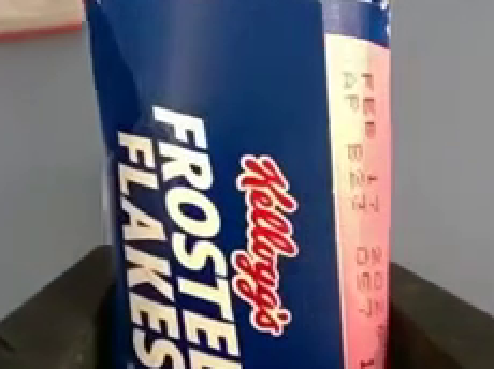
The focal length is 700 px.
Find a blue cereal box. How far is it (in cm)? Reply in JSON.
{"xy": [239, 56], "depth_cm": 7.5}
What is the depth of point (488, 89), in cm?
21.9
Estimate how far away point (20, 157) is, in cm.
22.0
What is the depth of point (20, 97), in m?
0.22
